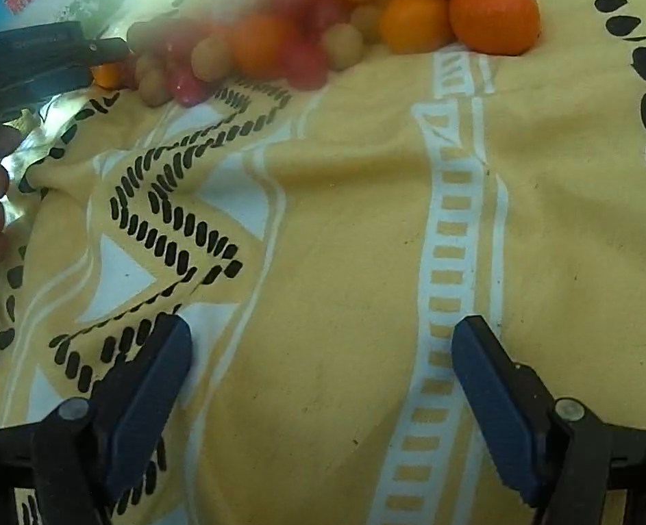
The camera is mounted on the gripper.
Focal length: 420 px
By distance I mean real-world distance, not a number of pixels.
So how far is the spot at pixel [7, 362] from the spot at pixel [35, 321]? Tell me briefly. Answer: It's about 5.9 cm.
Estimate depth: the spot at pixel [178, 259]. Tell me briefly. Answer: Roughly 16.0 cm.
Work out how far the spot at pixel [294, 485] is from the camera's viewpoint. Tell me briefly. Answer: Estimated at 9.9 cm.
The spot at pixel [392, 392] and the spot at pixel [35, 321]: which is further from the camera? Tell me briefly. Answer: The farther one is the spot at pixel [35, 321].
